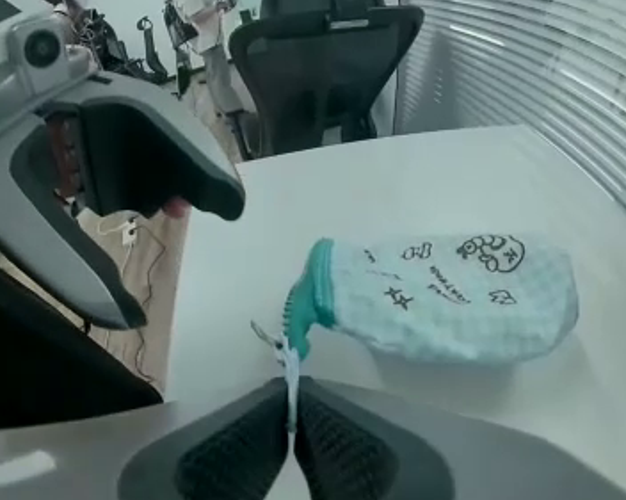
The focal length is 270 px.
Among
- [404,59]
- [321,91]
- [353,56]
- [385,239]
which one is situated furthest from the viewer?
[404,59]

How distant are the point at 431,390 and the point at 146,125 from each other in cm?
25.5

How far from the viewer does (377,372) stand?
0.201m

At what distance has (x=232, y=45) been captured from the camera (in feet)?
1.667

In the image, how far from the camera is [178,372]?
0.688 feet

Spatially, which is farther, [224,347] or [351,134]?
[351,134]

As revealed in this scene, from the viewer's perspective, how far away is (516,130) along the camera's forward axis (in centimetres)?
42.6

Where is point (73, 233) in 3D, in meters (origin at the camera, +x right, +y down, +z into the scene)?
(-0.082, -0.005, 0.073)

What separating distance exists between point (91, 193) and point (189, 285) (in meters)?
0.167

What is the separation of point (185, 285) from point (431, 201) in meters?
0.302

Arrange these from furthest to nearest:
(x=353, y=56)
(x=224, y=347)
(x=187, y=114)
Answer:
1. (x=353, y=56)
2. (x=224, y=347)
3. (x=187, y=114)

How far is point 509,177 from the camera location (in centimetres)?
34.3

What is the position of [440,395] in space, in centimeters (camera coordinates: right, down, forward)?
(9.9, 11.2, 18.6)

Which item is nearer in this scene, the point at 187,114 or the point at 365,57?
the point at 187,114

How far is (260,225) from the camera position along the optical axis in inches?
12.39

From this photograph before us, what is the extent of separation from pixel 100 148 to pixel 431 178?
14.17 inches

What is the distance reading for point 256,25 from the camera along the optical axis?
478mm

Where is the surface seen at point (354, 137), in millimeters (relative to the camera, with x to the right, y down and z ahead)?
(158, -414, 952)

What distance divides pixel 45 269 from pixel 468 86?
0.838 m

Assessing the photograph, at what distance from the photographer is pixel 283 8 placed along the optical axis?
19.77 inches

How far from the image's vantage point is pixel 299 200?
1.103 ft

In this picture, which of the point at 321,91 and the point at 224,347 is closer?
the point at 224,347

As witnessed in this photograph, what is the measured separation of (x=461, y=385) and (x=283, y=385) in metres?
0.163
